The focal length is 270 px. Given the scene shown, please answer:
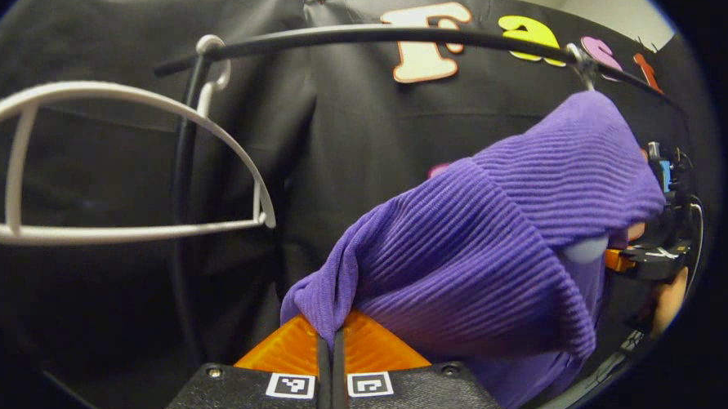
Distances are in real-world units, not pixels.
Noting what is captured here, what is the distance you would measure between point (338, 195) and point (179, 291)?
0.42m

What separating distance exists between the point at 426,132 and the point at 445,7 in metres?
0.49

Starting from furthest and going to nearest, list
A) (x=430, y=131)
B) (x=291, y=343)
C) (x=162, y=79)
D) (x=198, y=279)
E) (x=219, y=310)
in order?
1. (x=430, y=131)
2. (x=219, y=310)
3. (x=198, y=279)
4. (x=162, y=79)
5. (x=291, y=343)

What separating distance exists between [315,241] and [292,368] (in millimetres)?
468

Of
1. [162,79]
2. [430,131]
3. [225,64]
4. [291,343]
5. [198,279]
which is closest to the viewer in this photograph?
[291,343]

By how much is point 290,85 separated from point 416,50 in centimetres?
35.1

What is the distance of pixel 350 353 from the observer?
9.3 centimetres

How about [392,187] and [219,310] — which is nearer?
[219,310]

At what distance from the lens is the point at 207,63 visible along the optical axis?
156 mm

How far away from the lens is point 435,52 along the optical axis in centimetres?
55.4

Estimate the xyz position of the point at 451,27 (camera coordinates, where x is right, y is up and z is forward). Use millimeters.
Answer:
(267, 543, 538)

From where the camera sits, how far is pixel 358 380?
68 millimetres

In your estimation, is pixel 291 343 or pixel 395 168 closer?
pixel 291 343

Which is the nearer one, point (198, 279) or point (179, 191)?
point (179, 191)

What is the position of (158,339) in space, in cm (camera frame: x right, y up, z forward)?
(-26.8, -22.4, 22.7)

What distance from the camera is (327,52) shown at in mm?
586

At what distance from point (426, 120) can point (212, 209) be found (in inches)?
18.99

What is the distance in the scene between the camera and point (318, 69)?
58.3 centimetres

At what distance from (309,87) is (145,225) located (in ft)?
1.62

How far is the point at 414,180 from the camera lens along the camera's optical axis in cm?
55.6

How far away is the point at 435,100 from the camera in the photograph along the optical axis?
0.55m

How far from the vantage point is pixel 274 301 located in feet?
1.70

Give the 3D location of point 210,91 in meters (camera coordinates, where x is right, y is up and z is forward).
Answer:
(-0.117, 0.098, 0.158)
